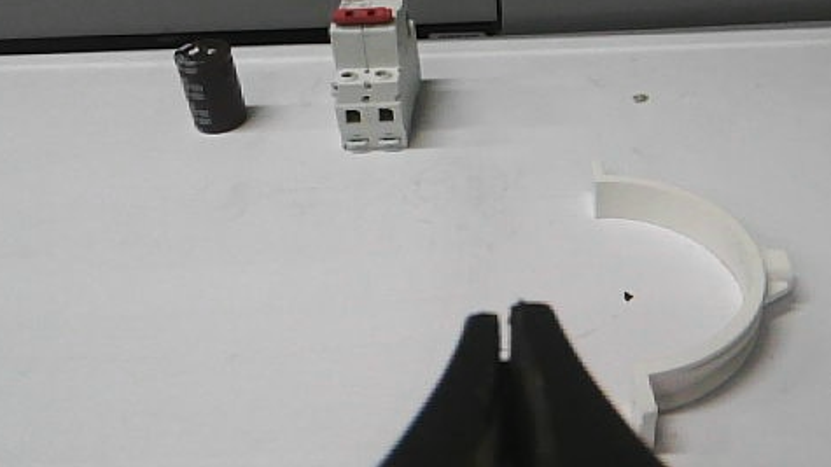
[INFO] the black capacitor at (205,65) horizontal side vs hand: left
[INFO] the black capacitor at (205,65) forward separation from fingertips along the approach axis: 35.4 cm
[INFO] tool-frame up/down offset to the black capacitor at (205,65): 5.5 cm down
